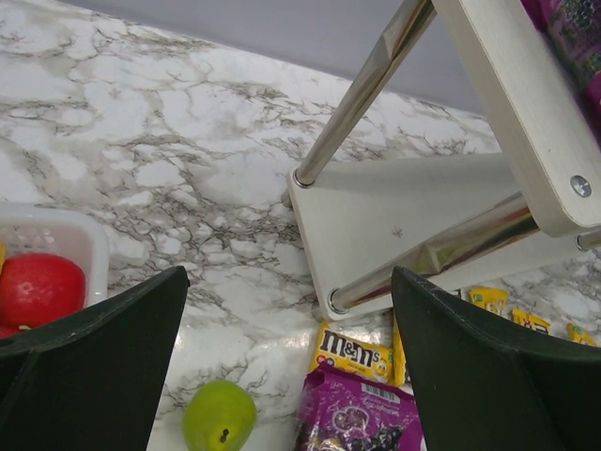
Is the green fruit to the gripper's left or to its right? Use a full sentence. Relative to the gripper, the green fruit is on the left.
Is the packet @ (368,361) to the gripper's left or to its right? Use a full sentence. Relative to the gripper, the packet @ (368,361) is on the right.
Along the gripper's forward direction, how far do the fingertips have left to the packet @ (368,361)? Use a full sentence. Along where the gripper points, the separation between its tips and the packet @ (368,361) is 0.086 m.
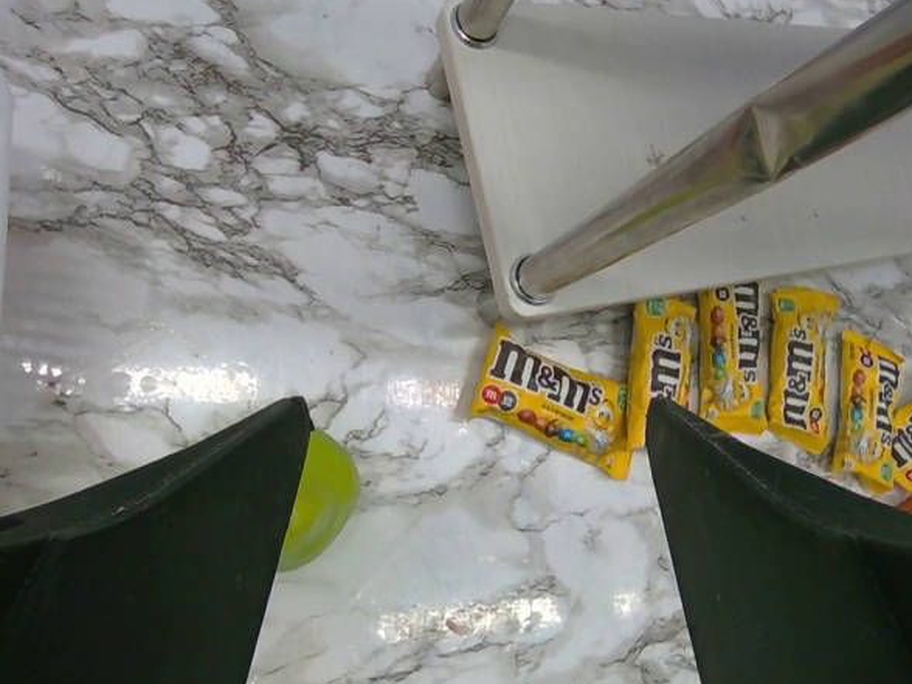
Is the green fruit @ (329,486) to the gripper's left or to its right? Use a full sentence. Relative to the gripper, the green fruit @ (329,486) is on the left.
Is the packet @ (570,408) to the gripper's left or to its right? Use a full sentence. Relative to the gripper, the packet @ (570,408) is on the right.
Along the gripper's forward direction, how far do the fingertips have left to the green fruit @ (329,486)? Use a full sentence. Along where the gripper points, the separation between its tips and the green fruit @ (329,486) is 0.048 m.
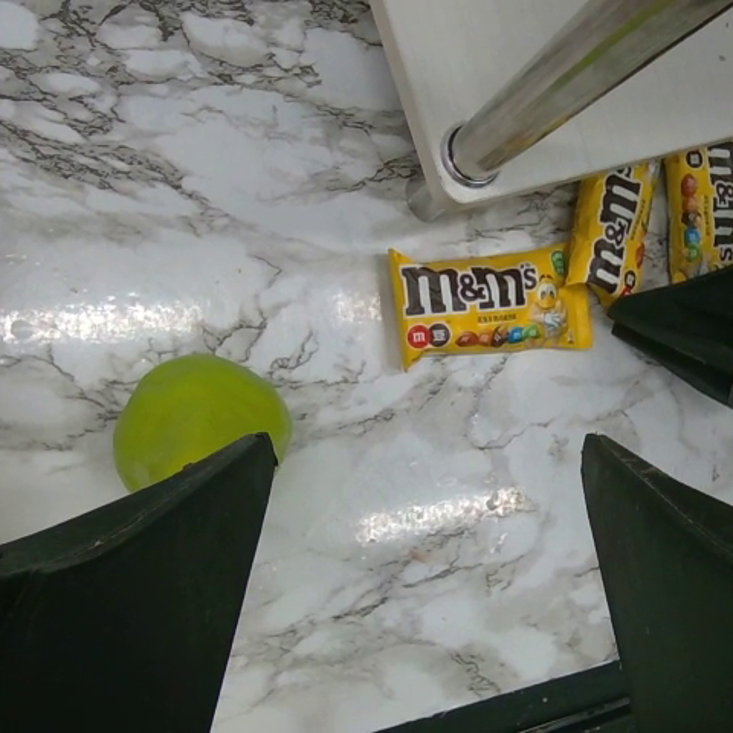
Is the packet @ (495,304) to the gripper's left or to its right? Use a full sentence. Relative to the gripper, the packet @ (495,304) is on the right.
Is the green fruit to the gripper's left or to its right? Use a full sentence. Relative to the gripper, the green fruit is on the left.
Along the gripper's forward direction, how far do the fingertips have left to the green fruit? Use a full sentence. Along where the gripper points, the separation between its tips and the green fruit is 0.057 m.
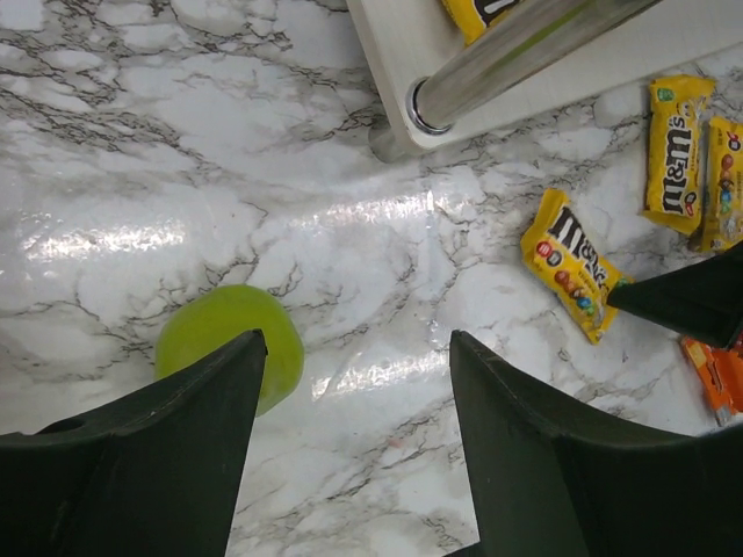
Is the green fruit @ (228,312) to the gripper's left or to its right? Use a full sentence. Relative to the gripper, the green fruit @ (228,312) is on the left.
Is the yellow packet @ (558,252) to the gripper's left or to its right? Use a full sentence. Relative to the gripper, the yellow packet @ (558,252) is on the right.
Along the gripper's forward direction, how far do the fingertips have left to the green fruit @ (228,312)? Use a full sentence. Along where the gripper points, the separation between its tips and the green fruit @ (228,312) is 0.046 m.
